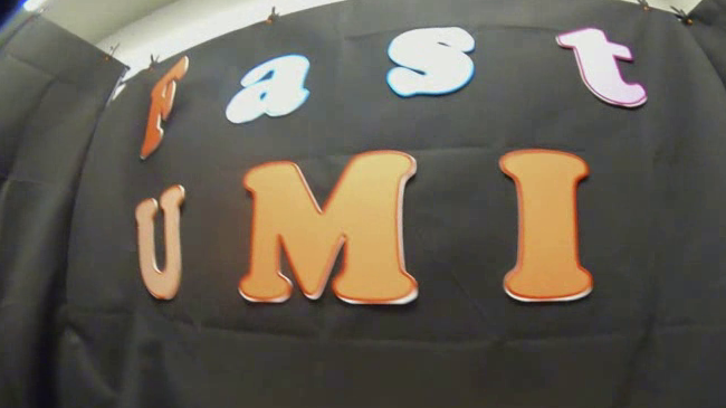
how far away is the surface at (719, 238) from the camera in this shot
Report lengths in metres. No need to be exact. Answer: approx. 0.45 metres
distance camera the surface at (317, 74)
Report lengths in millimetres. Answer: approx. 868 millimetres
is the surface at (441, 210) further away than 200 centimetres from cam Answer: no
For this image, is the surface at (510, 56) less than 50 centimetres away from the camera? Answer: no
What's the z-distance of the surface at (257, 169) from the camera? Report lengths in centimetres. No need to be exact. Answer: approx. 82 centimetres
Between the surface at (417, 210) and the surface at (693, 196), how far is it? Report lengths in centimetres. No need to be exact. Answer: approx. 59 centimetres
